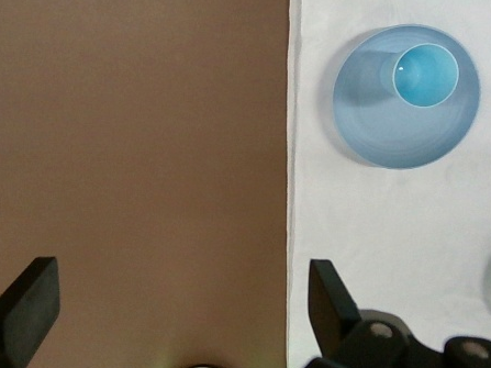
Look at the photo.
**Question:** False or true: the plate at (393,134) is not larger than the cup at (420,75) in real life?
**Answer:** false

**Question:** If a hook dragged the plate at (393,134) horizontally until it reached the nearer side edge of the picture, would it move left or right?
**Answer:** right

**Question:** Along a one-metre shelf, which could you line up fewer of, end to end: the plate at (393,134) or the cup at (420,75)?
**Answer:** the plate

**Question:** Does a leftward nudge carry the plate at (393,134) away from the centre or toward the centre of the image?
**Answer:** toward the centre

